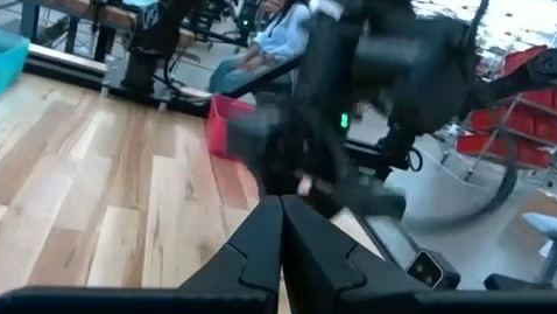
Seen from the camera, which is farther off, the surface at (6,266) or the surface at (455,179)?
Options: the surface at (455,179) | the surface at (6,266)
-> the surface at (455,179)
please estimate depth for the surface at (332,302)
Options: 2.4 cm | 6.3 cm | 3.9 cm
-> 6.3 cm
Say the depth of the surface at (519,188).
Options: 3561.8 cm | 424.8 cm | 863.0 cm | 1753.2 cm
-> 424.8 cm
